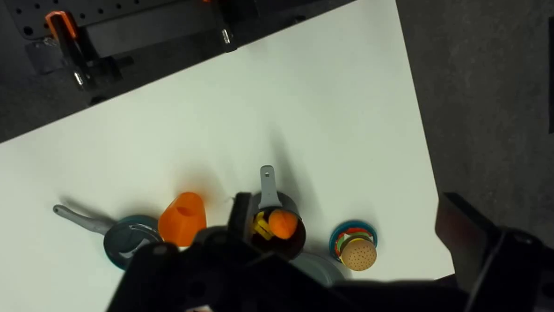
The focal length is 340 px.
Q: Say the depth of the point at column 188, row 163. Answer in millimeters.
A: 618
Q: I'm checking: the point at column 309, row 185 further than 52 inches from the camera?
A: nope
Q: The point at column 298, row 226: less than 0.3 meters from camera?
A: nope
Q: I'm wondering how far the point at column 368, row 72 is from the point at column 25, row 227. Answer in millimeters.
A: 678
